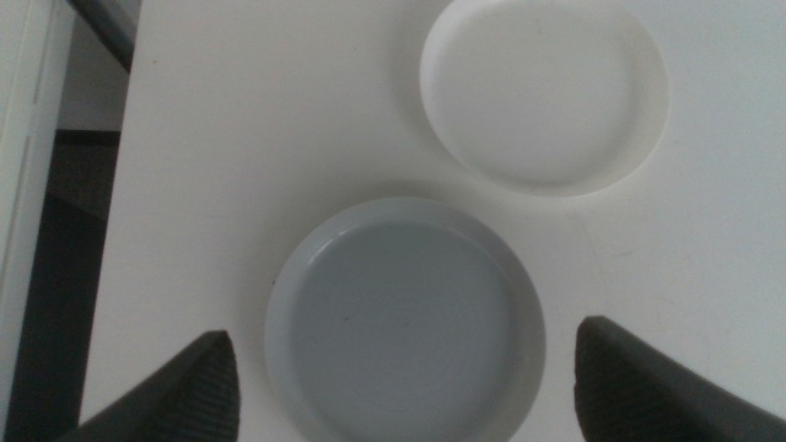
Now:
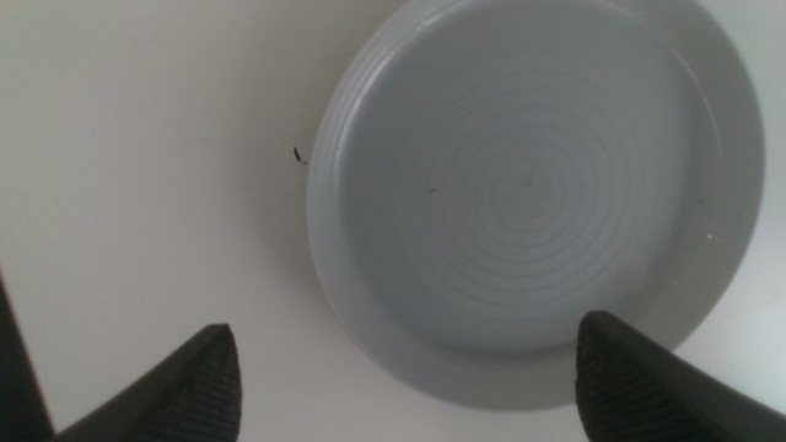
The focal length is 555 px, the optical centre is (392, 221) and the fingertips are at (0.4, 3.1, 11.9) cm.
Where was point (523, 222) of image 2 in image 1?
[401, 348]
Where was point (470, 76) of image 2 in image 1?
[375, 259]
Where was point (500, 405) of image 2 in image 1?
out of view
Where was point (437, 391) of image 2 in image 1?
out of view
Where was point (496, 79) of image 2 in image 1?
[390, 262]
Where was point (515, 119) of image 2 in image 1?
[399, 286]
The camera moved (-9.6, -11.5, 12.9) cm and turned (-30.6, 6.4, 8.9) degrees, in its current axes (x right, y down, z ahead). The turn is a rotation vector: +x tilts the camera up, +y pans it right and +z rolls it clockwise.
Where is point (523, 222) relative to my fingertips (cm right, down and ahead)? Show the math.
Match in image 1: (401, 348)
Lens distortion: small
Without the rotation = (401, 348) rotated by (30.6, -6.4, -8.9) degrees = (333, 47)
Disparity in x = 333 - 523 = -190 px
Pixels from centre = 333 - 392 = -59 px
Depth = (focal length * move right - pixels from centre * move ahead) / disparity = (555 * (-9.6) - (-59) * 12.9) / (-190) = (-5328 - (-761.1)) / (-190) = -4566.9 / (-190) = 24.0 cm
Right of the camera = (x - centre x) * depth / focal length = (523 - 392) * 24.0 / 555 = 5.7 cm
Down from the camera = (y - centre y) * depth / focal length = (222 - 221) * 24.0 / 555 = 0.0 cm
Offset = (right, down, depth) - fingertips = (5.7, 0.0, 24.0) - (0.4, 3.1, 11.9) = (5.3, -3.1, 12.1) cm
Between the fingers? no
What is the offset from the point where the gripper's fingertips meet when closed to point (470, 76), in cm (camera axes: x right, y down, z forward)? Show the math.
Match in image 1: (375, 259)
Lens distortion: small
Without the rotation = (375, 259) rotated by (30.6, -6.4, -8.9) degrees = (287, -50)
Disparity in x = 287 - 470 = -183 px
Pixels from centre = 287 - 392 = -105 px
Depth = (focal length * move right - pixels from centre * move ahead) / disparity = (555 * (-9.6) - (-105) * 12.9) / (-183) = (-5328 - (-1354.5)) / (-183) = -3973.5 / (-183) = 21.7 cm
Right of the camera = (x - centre x) * depth / focal length = (470 - 392) * 21.7 / 555 = 3.0 cm
Down from the camera = (y - centre y) * depth / focal length = (76 - 221) * 21.7 / 555 = -5.7 cm
Offset = (right, down, depth) - fingertips = (3.0, -5.7, 21.7) - (0.4, 3.1, 11.9) = (2.6, -8.8, 9.8) cm
Between the fingers? no
